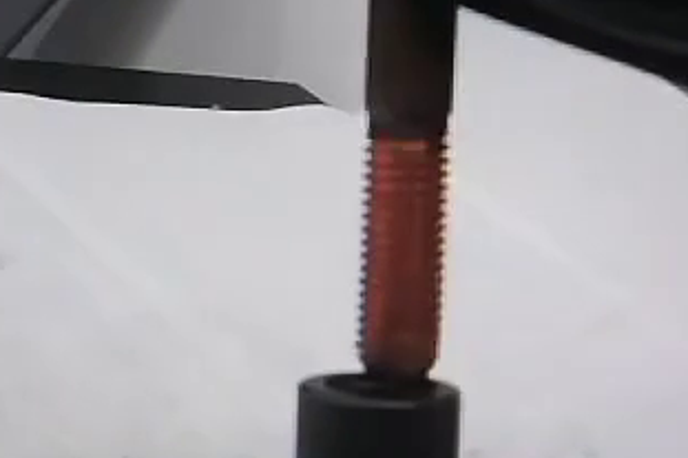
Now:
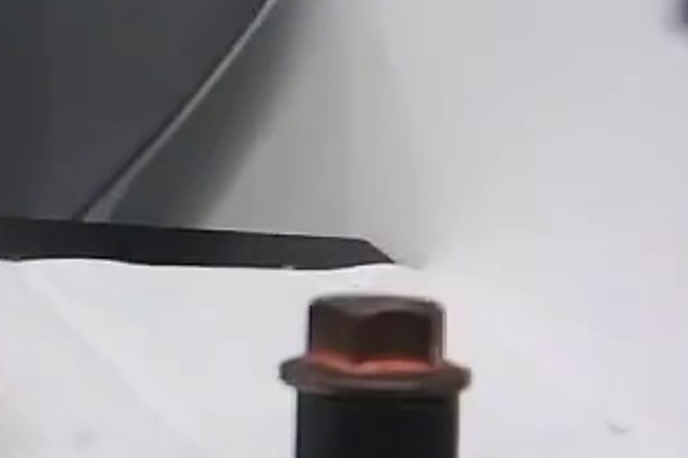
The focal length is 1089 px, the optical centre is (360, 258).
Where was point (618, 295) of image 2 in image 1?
[550, 135]
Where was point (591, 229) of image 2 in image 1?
[525, 68]
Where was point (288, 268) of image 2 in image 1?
[217, 108]
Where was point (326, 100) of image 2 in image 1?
out of view
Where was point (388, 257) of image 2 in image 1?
[320, 100]
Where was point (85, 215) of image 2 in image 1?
[5, 61]
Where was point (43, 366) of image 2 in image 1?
out of view
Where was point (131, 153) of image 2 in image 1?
out of view
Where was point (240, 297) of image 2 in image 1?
[165, 135]
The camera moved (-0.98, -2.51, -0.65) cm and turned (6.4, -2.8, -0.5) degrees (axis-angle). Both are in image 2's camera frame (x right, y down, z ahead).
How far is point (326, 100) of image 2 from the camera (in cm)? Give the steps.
Same point in image 1: out of view, so can't triangulate
Estimated depth ≈ 95.1 cm
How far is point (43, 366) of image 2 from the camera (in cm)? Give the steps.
Same point in image 1: out of view, so can't triangulate
Estimated depth ≈ 51.2 cm
